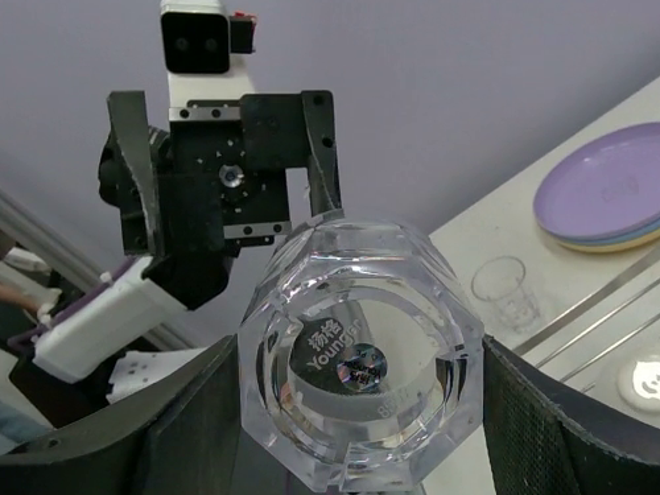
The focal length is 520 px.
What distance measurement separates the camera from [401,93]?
73.9 cm

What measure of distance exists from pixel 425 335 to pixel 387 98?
658mm

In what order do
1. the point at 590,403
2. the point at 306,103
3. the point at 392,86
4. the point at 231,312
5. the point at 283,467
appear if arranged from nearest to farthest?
the point at 590,403, the point at 306,103, the point at 283,467, the point at 392,86, the point at 231,312

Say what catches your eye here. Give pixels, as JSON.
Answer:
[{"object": "small clear glass", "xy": [502, 293]}]

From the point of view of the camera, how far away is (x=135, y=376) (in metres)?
0.573

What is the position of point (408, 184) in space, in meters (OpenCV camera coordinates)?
(0.124, -0.099, 0.813)

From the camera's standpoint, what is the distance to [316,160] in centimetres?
31.7

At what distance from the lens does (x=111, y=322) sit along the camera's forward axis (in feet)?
1.652

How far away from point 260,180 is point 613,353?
38.6cm

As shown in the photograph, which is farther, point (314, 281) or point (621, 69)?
point (621, 69)

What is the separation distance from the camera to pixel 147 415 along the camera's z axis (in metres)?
0.083

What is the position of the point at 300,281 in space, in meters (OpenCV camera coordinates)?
(-0.007, 0.008, 0.126)

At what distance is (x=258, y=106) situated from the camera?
339 mm

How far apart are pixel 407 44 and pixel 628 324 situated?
452 mm

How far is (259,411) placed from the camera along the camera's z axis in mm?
129

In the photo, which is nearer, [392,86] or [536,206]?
[536,206]

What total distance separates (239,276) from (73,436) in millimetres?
788

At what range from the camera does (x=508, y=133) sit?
0.796 meters
